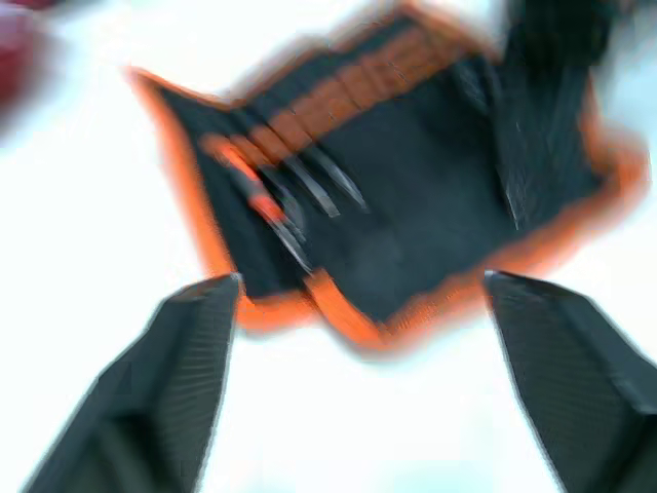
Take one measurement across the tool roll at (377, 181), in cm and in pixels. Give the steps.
Physical size ≈ 19.1 cm
Opposite edges: (193, 226), (600, 127)
Size in pixels = √((600 - 193)² + (226 - 127)²) = 419 px
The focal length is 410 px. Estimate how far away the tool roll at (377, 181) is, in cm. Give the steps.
Distance = focal length × physical size / size in pixels = 410 × 19.1 / 419 = 18.7 cm
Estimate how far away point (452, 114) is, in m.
0.209
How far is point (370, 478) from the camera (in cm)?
13.6
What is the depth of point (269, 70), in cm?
26.1
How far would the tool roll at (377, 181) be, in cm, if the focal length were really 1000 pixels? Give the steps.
Distance = focal length × physical size / size in pixels = 1000 × 19.1 / 419 = 45.6 cm
